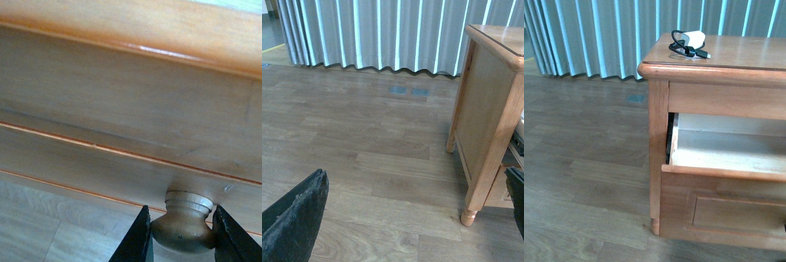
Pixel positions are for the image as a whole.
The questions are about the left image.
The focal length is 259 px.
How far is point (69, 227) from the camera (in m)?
0.403
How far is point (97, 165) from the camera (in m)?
0.081
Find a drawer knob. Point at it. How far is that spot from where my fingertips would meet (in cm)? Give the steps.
Where the fingertips would meet: at (176, 212), depth: about 10.0 cm
Drawer knob: at (182, 227), depth: about 8.2 cm
Ahead = object depth - fingertip depth = 8.2 - 10.0 = -1.8 cm
Right of the fingertips: about 0.1 cm
Down from the fingertips: about 0.1 cm
Distance = sqrt(ahead^2 + right^2 + down^2) = sqrt((-1.8)^2 + 0.1^2 + 0.1^2) = 1.8 cm
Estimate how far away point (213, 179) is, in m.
0.080
